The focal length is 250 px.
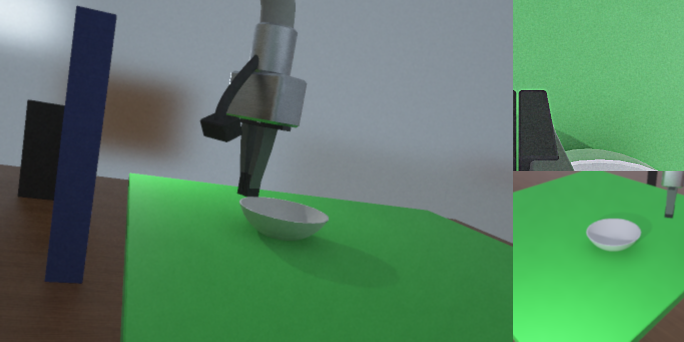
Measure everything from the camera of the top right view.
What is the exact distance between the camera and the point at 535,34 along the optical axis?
16.0cm

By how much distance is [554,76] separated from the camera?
0.591ft

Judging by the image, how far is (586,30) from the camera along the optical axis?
16.9 cm

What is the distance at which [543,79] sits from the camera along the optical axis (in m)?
0.18
